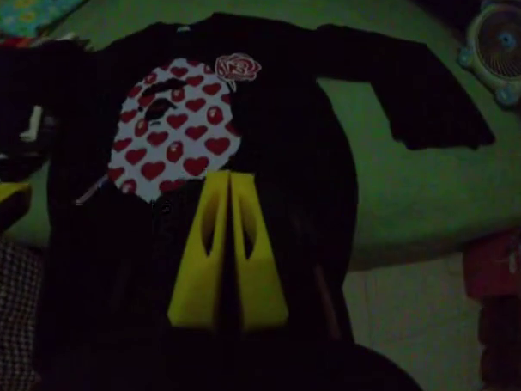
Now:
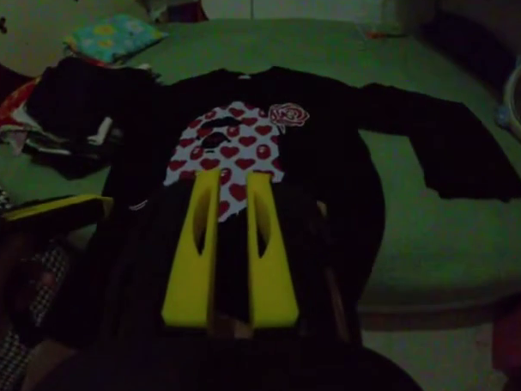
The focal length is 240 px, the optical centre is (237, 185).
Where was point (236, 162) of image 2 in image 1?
[186, 132]
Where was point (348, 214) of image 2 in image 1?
[315, 177]
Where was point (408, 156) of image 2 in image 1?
[372, 105]
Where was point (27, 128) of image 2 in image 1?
out of view
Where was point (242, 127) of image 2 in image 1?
[187, 89]
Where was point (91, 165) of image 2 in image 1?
[33, 163]
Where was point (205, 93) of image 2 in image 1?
[143, 55]
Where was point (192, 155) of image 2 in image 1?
[137, 131]
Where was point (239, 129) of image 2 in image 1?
[185, 91]
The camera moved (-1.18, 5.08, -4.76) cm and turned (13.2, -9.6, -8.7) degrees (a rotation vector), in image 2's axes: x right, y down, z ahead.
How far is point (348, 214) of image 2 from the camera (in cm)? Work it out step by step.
Same point in image 1: (315, 177)
Lens distortion: too large to triangulate
Depth by eye ≈ 44.0 cm
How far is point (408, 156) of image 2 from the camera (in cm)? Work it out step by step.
Same point in image 1: (372, 105)
Lens distortion: too large to triangulate
Depth by eye ≈ 51.4 cm
